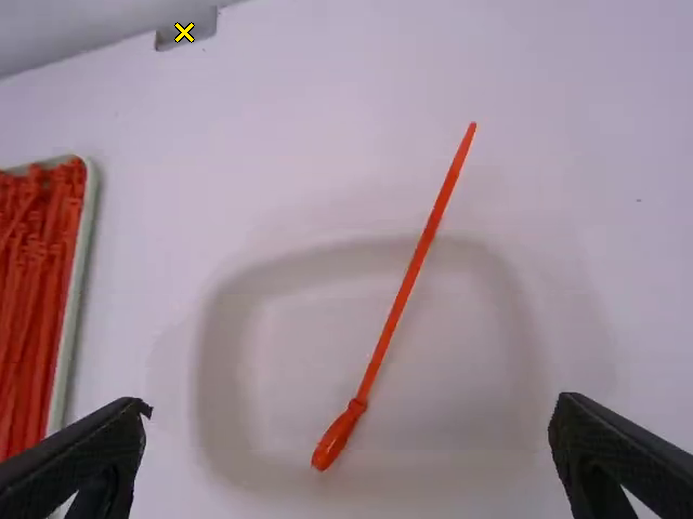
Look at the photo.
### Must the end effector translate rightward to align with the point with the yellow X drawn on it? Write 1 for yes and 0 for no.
0

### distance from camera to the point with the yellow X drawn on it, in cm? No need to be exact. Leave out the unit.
40

